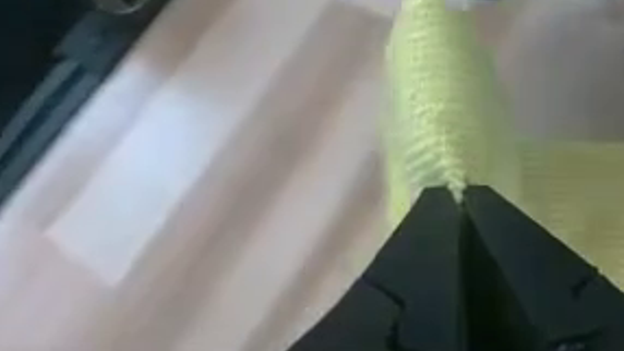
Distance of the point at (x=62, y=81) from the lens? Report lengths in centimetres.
approx. 24.5 cm
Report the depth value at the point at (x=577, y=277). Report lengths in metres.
approx. 0.074 m
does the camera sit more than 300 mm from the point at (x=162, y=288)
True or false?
false
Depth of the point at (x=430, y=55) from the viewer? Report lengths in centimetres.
approx. 12.1 cm
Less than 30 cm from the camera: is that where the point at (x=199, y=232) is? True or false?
true
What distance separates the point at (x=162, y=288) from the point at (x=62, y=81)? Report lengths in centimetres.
approx. 8.7 cm
